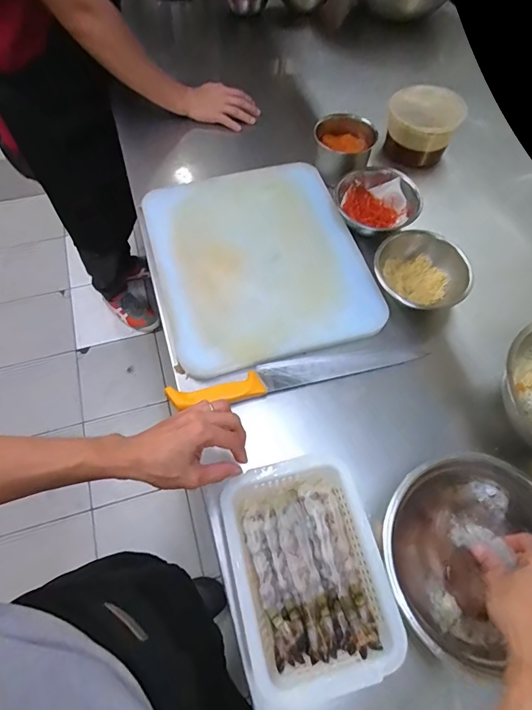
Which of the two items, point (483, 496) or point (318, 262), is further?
point (318, 262)

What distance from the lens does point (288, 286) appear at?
68.3cm

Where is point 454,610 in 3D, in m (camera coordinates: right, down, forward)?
(0.217, 0.294, 0.472)

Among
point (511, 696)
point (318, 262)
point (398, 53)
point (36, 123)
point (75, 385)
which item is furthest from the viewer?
point (75, 385)

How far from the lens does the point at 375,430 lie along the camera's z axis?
62.0 centimetres

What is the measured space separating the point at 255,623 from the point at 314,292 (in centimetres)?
46.8

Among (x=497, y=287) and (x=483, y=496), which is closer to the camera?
(x=483, y=496)

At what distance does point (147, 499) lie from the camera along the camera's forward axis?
1344 millimetres

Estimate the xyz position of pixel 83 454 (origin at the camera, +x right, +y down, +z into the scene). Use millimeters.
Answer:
(-182, 99, 409)

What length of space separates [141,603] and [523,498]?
0.516 m

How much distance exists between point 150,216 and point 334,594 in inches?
26.47

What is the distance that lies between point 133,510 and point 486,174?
4.439ft

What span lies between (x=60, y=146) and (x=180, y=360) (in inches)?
33.77

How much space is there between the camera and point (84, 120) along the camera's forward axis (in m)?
1.027

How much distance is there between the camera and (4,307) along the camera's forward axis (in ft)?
5.600

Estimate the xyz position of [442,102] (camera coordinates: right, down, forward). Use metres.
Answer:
(0.359, -0.513, 0.832)

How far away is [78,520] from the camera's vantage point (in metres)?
1.318

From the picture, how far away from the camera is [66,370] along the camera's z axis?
5.166 feet

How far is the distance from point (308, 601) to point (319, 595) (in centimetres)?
1.4

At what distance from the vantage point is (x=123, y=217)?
120.0 cm

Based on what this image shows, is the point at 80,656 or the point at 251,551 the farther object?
the point at 251,551

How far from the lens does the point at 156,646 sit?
1.565 feet

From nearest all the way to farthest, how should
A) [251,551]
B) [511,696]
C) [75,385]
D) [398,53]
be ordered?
[511,696] → [251,551] → [398,53] → [75,385]
